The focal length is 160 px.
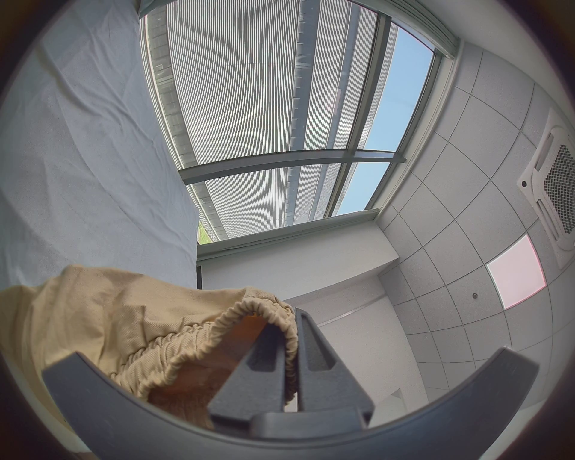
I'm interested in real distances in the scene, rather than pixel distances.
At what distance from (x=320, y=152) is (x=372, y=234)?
1.667m

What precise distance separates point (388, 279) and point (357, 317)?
89.9cm

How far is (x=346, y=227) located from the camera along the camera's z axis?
93.59 inches

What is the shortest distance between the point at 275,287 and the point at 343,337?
146.1cm

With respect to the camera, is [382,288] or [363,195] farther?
[382,288]

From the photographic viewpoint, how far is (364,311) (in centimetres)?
229.0

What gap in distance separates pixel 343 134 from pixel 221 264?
6.677 ft

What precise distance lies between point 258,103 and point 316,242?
1769 millimetres

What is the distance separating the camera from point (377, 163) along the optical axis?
1776 millimetres

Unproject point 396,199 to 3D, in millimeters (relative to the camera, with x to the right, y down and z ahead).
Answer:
(1656, -476, 2035)

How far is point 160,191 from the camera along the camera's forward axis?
2.345ft

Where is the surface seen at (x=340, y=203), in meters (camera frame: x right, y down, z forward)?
(0.785, -0.395, 2.196)

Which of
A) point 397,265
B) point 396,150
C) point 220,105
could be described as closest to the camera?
point 220,105

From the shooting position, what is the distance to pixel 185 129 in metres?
0.886

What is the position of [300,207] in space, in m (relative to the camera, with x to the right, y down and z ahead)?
(0.163, -0.292, 1.930)

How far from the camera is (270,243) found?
6.658ft

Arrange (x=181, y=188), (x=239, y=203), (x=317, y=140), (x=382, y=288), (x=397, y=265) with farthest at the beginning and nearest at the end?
(x=382, y=288) → (x=397, y=265) → (x=239, y=203) → (x=317, y=140) → (x=181, y=188)

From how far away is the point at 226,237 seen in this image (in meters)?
1.886

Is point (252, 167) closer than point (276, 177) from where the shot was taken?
Yes

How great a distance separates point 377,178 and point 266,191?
1.635 meters

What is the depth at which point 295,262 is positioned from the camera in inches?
77.90

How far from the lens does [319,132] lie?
127.6 centimetres
